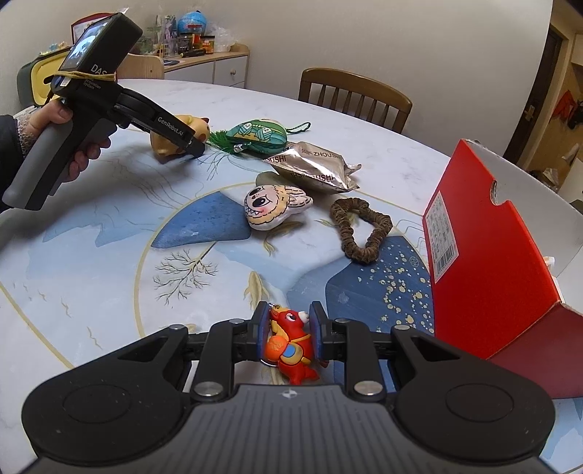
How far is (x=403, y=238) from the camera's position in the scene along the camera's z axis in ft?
0.845

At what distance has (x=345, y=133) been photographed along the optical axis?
433mm

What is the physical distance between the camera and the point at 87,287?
0.527ft

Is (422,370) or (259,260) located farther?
(259,260)

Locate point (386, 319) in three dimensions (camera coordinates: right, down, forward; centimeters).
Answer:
(7.2, 5.5, 18.8)

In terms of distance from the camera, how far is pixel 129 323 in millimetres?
151

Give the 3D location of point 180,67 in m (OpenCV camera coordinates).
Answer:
(-0.338, -0.551, 0.663)

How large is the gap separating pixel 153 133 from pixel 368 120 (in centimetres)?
94.4

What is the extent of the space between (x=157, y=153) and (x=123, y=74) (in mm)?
646

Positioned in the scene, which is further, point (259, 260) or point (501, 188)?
point (501, 188)

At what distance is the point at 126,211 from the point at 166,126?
0.087 m

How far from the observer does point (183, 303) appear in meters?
0.172

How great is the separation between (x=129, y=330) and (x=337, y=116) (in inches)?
20.08

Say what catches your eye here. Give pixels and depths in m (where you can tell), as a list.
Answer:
- toy (163,143)
- table (109,274): 0.174 m
- red box (485,263): 0.143 m

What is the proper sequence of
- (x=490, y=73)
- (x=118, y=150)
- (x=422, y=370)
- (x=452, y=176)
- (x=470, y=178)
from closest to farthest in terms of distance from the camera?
(x=422, y=370) → (x=470, y=178) → (x=452, y=176) → (x=118, y=150) → (x=490, y=73)

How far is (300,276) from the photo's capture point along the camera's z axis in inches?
8.03

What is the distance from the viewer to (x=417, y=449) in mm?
35

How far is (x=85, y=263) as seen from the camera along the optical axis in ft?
0.571
